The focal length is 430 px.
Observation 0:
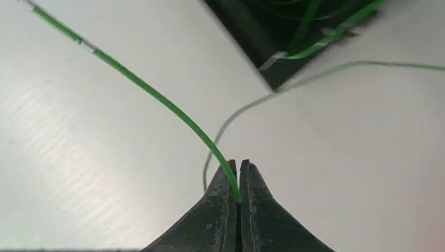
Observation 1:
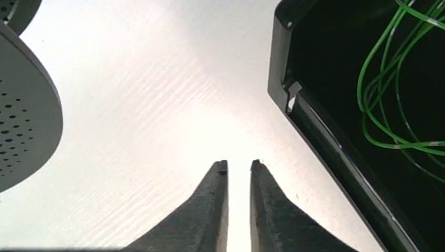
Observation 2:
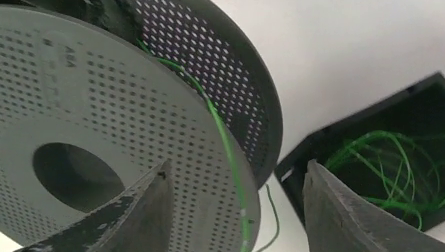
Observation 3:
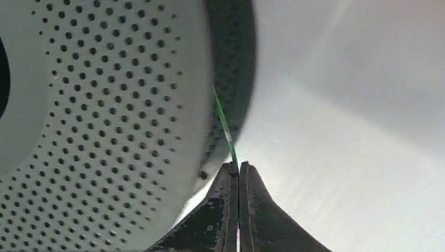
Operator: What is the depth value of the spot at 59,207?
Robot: around 0.156 metres
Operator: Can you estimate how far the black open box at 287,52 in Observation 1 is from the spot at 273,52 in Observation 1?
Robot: around 0.010 metres
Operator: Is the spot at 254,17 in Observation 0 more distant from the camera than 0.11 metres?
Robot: yes
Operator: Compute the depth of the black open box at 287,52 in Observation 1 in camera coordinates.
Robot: around 0.152 metres
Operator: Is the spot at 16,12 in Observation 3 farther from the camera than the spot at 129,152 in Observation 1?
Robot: no
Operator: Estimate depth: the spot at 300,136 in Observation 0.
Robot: around 0.283 metres
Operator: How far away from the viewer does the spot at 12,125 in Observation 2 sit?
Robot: around 0.213 metres
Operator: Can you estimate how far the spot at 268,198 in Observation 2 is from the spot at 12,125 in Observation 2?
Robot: around 0.290 metres
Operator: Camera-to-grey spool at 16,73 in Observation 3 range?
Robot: around 0.145 metres
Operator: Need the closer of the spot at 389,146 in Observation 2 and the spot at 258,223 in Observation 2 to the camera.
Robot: the spot at 258,223 in Observation 2
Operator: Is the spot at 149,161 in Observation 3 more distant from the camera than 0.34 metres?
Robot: no
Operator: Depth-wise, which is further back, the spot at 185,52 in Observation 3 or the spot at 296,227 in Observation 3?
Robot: the spot at 185,52 in Observation 3
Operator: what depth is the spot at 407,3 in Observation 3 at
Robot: around 0.162 metres
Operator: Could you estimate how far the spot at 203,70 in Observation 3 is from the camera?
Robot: around 0.124 metres
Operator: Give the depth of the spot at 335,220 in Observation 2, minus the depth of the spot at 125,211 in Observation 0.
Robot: -0.207 metres
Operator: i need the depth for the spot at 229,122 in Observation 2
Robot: around 0.258 metres
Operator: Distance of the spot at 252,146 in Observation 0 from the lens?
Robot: around 0.289 metres
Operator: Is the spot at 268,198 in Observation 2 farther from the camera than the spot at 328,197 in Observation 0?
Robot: yes
